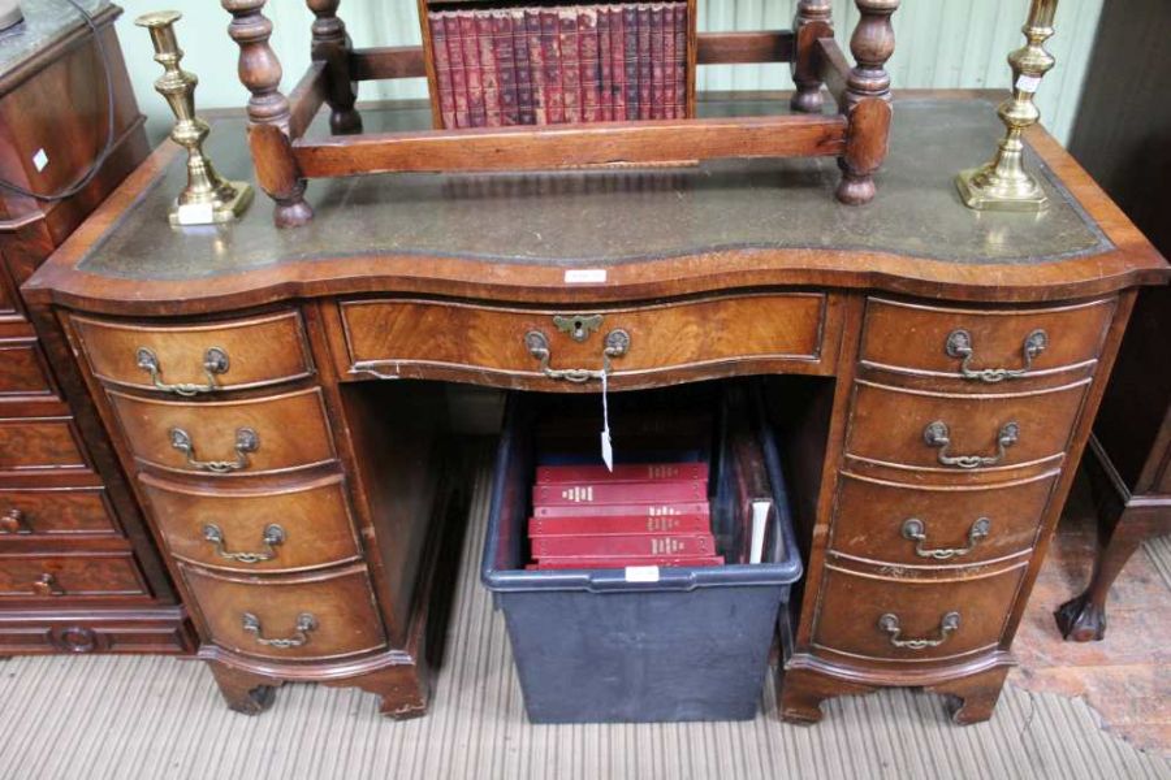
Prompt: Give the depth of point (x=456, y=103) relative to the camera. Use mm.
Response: 1699 mm

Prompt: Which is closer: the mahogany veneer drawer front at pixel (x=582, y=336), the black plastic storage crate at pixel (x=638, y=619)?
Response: The mahogany veneer drawer front

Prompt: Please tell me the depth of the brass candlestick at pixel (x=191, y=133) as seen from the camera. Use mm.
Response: 1655 mm

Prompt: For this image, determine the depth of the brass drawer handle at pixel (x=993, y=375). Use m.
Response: 1.560 m

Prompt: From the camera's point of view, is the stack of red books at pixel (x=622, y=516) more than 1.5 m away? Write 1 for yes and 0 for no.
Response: 1

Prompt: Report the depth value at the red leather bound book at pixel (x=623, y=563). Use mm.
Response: 1883 mm

